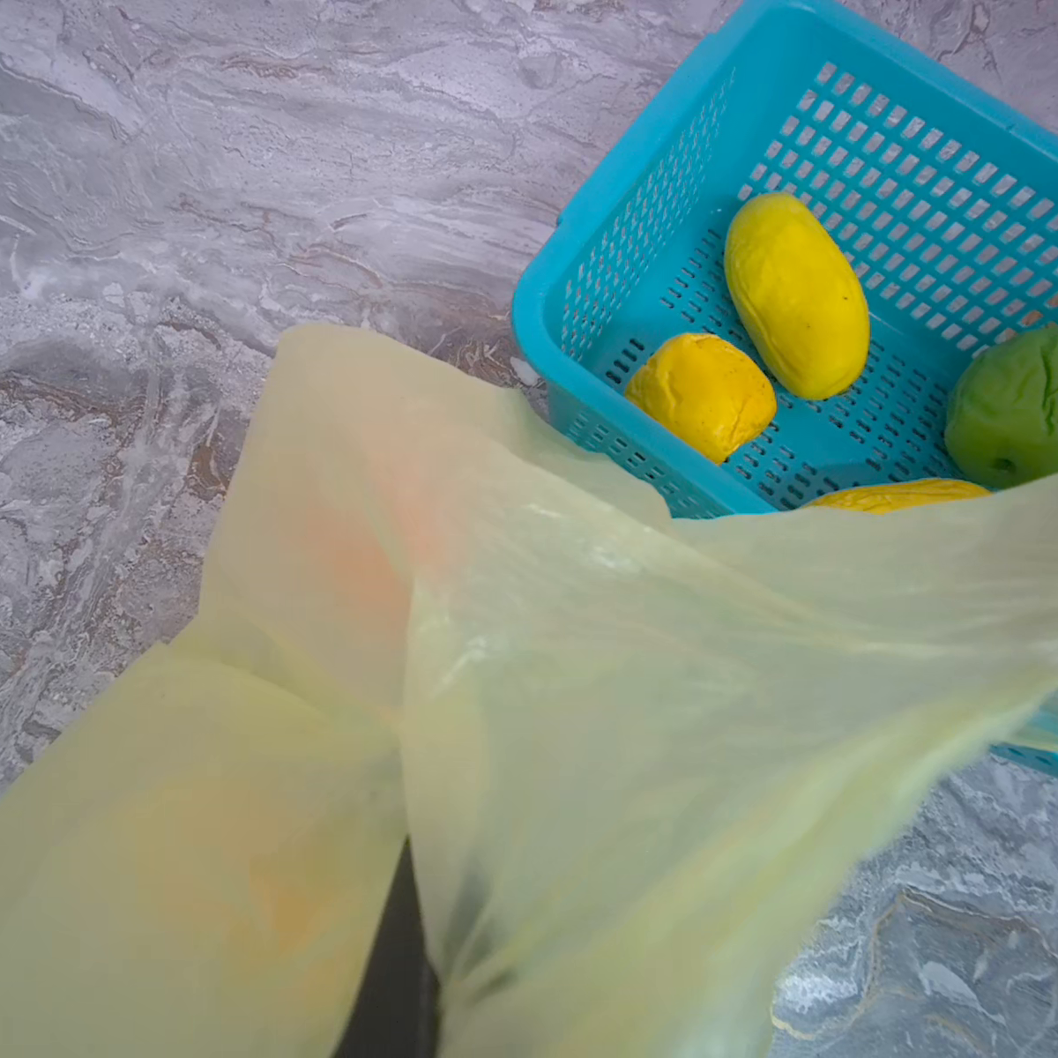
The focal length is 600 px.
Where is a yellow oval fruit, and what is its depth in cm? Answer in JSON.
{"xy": [796, 292], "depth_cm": 32.1}
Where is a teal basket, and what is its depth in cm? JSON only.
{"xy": [990, 233], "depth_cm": 32.0}
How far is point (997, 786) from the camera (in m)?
0.315
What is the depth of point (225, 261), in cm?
36.4
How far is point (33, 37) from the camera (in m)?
0.400
